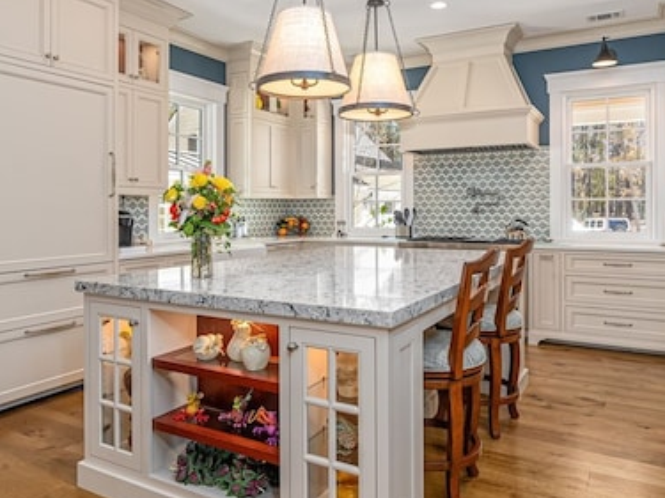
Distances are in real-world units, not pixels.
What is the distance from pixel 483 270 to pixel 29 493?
211 centimetres

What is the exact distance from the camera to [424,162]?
5.72 metres

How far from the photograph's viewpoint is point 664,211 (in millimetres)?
4752

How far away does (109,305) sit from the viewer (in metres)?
2.30

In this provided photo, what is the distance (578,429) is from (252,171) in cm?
375

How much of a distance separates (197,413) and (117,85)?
8.23ft

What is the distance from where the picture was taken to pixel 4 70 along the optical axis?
304 cm

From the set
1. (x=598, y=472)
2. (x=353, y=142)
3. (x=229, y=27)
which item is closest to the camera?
(x=598, y=472)

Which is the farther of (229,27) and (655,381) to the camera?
(229,27)

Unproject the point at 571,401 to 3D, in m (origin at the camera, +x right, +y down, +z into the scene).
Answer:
(1.49, 0.94, 3.49)

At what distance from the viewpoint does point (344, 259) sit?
125 inches

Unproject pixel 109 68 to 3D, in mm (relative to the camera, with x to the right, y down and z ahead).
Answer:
(-1505, -1225, 3629)

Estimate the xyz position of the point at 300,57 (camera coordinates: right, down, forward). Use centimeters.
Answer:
(-14, -83, 230)

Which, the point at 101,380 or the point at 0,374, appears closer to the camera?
the point at 101,380

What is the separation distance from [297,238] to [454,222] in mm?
1723

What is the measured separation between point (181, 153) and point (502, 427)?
3766 millimetres

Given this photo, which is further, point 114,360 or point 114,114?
point 114,114

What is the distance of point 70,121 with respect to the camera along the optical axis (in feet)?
11.2

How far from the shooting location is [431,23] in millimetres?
4740

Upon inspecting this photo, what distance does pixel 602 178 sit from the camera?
502 cm

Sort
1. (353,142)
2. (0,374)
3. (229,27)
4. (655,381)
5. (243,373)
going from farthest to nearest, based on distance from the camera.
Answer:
1. (353,142)
2. (229,27)
3. (655,381)
4. (0,374)
5. (243,373)

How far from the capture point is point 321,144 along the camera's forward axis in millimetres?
6001

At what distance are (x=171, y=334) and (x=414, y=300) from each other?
106cm
